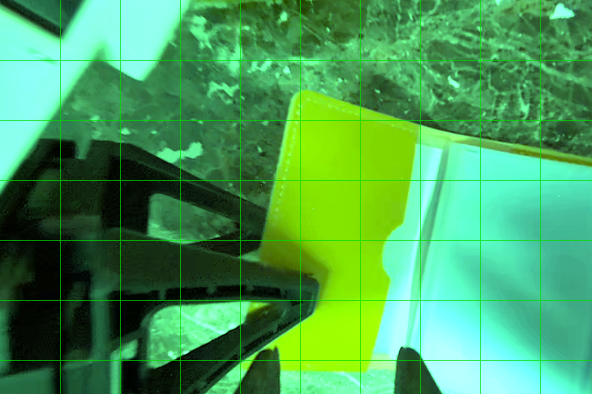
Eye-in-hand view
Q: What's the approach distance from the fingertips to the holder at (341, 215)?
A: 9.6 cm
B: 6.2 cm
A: B
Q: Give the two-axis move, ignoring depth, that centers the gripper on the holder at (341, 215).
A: Right: 0.4 cm, then up: 0.1 cm.
